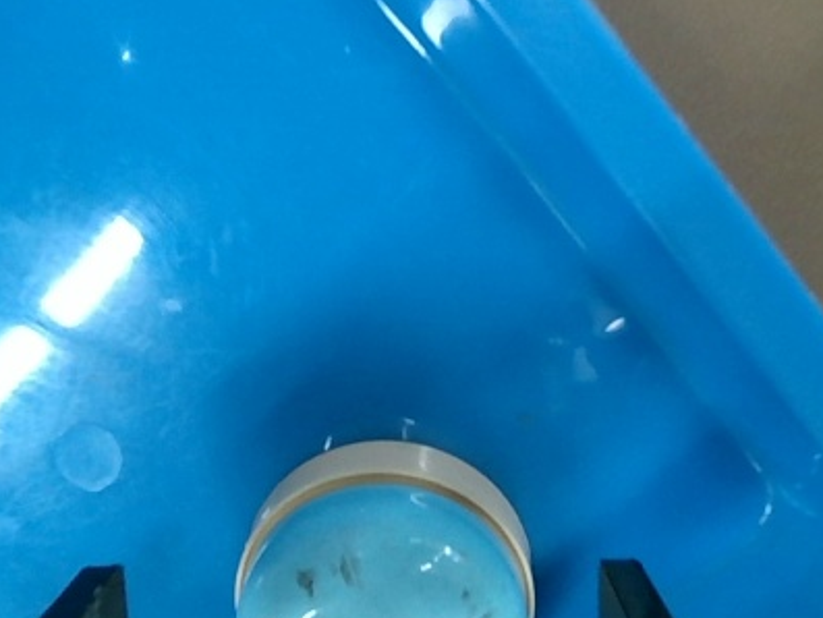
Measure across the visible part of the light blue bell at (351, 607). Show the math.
Physical span ~ 5.6 cm
Opposite edges: (235, 607), (533, 607)
Span in pixels = 533 - 235 = 298 px
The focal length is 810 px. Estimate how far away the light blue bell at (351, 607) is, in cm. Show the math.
Depth = focal length * physical span / span in pixels = 810 * 5.6 / 298 = 15.2 cm
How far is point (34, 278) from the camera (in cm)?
16.8
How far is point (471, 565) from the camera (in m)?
0.14
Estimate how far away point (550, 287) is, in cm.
16.2
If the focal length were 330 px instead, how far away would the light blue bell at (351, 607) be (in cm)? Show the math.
Depth = focal length * physical span / span in pixels = 330 * 5.6 / 298 = 6.2 cm
